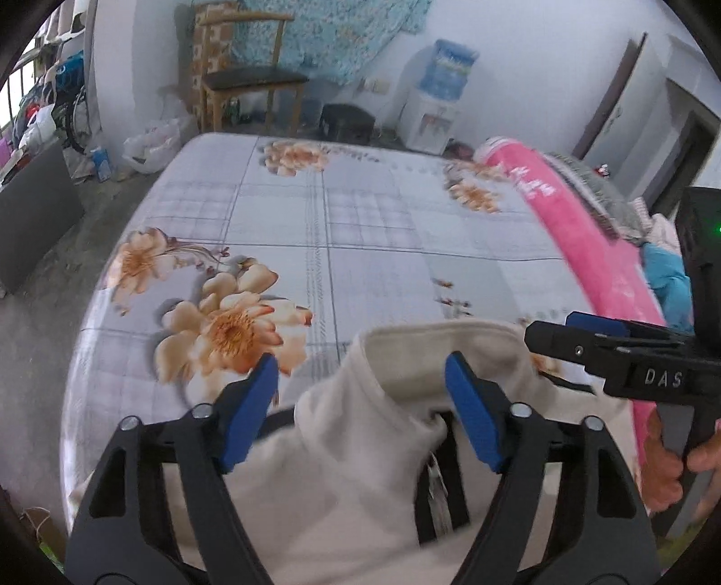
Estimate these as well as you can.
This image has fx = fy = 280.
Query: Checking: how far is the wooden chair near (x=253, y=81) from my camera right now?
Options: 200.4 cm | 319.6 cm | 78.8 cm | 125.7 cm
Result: 78.8 cm
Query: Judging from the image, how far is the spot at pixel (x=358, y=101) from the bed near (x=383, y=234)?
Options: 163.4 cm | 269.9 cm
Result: 163.4 cm
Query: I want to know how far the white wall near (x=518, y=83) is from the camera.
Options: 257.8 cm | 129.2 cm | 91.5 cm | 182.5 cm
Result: 129.2 cm
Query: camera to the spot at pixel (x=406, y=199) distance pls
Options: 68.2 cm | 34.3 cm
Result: 34.3 cm
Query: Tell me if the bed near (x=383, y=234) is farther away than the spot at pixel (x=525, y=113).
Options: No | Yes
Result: No
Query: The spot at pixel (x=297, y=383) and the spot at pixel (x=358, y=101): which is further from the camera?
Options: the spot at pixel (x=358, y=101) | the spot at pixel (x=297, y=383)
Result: the spot at pixel (x=358, y=101)
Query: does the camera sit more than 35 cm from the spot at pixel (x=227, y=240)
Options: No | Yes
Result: No
